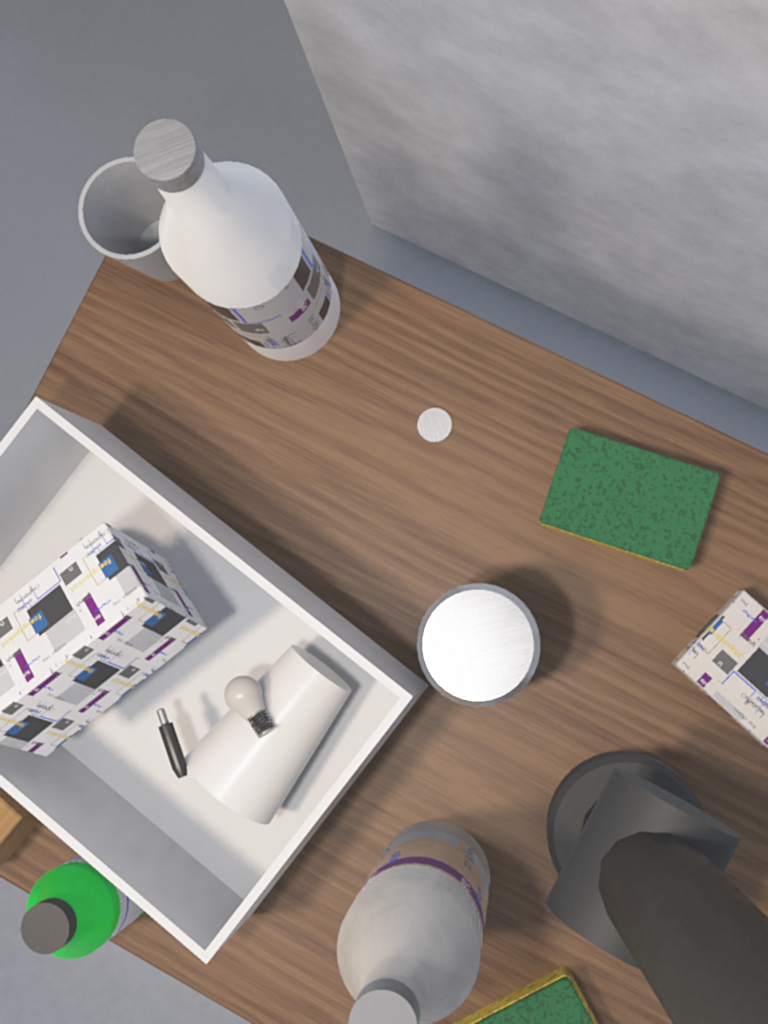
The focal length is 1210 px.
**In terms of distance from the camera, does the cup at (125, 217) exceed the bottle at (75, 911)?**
Yes.

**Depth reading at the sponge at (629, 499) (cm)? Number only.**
81

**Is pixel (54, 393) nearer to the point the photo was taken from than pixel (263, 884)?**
No.

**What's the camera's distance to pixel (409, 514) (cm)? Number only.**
85

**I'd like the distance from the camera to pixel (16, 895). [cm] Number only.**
155

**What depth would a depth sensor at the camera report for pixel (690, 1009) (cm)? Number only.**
46

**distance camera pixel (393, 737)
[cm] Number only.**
84

